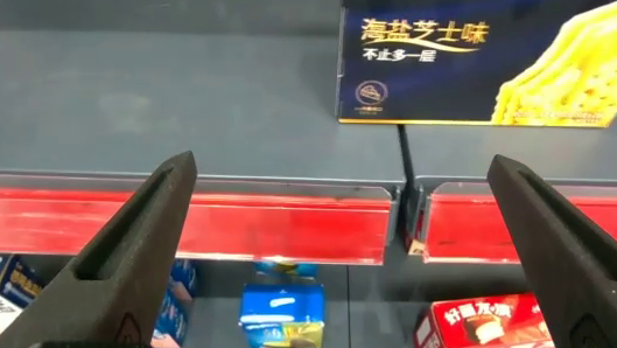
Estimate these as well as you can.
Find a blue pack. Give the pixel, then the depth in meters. 282,317, 0.437 metres
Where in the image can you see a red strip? 285,230
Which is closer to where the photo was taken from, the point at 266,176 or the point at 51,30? The point at 266,176
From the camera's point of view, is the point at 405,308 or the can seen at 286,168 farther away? No can visible
